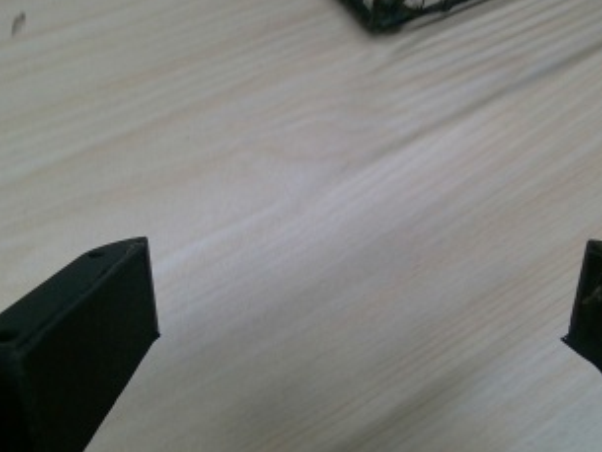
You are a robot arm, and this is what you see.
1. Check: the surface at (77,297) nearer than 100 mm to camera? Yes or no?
Yes
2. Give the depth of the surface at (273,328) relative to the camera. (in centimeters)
Around 14.0 cm.
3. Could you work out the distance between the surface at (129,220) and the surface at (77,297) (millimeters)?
About 99 mm.
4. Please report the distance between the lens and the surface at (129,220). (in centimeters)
Depth: 16.1 cm.
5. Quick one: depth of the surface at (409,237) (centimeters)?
Roughly 15.1 cm.
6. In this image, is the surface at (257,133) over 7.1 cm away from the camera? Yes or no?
Yes
